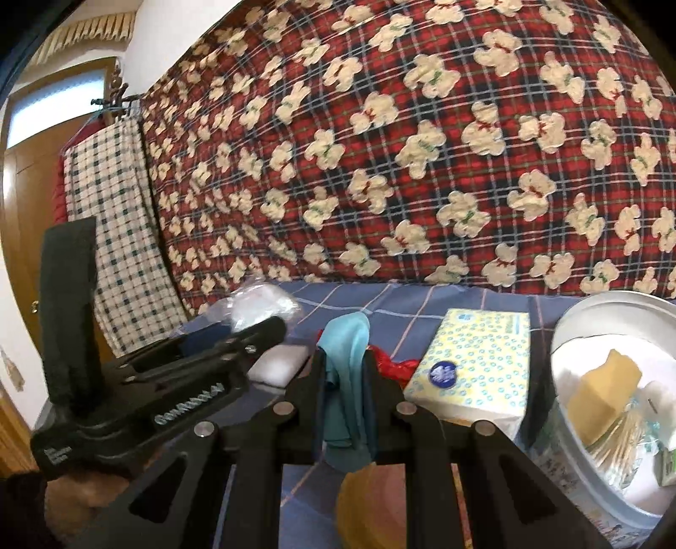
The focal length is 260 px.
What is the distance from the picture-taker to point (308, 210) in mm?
460

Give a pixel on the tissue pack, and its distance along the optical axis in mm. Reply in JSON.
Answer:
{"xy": [478, 359], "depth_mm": 179}

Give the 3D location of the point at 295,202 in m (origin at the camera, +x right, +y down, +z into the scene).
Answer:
(-0.086, -0.167, 0.468)

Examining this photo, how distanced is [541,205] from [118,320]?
1277 millimetres

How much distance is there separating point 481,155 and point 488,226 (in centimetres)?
10.3

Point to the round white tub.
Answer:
(592, 321)

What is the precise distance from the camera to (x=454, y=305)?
1.148 feet

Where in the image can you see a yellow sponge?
(600, 393)

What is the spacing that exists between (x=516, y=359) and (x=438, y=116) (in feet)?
1.008

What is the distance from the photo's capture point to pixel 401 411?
0.076 metres

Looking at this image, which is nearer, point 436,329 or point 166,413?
point 166,413

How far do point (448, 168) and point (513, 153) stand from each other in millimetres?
98

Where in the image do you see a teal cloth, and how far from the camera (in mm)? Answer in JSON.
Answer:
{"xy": [347, 359], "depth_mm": 107}

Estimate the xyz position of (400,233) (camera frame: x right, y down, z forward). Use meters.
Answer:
(0.094, -0.091, 0.395)

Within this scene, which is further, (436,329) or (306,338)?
(306,338)

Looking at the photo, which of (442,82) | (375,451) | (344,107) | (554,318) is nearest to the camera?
(375,451)

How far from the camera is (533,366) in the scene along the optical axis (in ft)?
0.697

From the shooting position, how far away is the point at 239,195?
0.527m

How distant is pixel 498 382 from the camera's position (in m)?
0.152

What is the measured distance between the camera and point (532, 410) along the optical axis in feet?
0.521

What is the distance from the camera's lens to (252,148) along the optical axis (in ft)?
1.474
